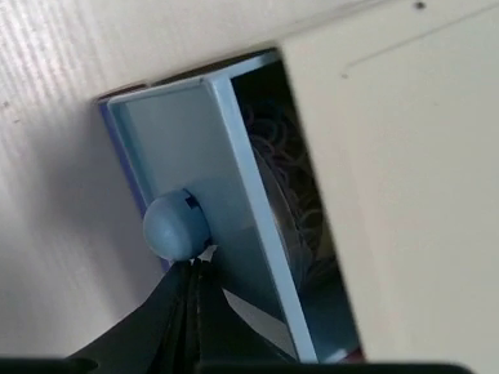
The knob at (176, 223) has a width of 2 centimetres.
